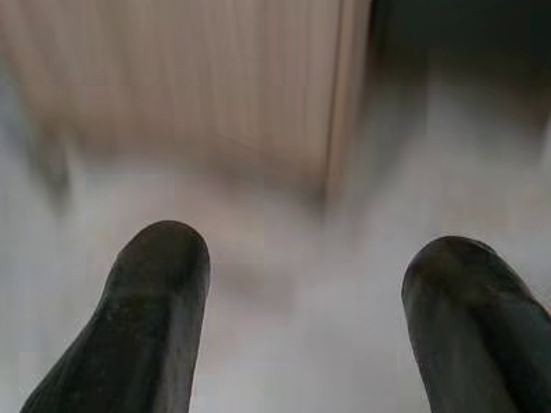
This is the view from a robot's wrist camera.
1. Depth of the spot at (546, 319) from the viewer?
around 7.3 centimeters
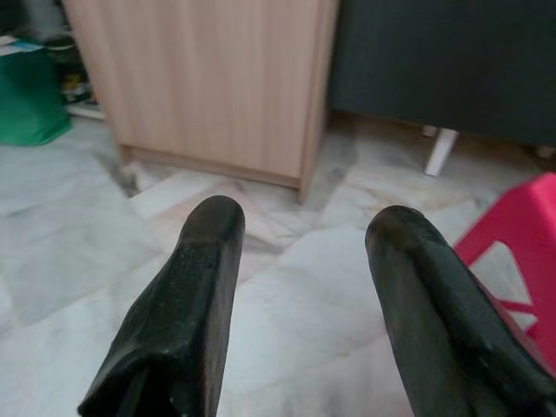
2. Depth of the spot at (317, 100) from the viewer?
around 80.4 centimeters
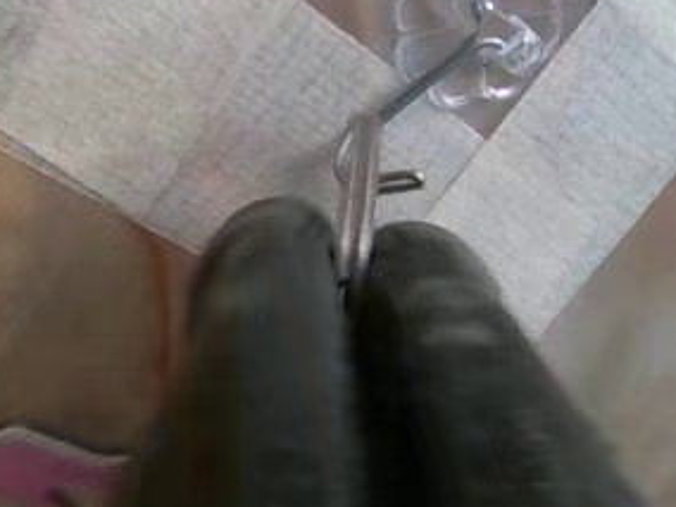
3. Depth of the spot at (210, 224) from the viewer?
around 11.9 centimeters
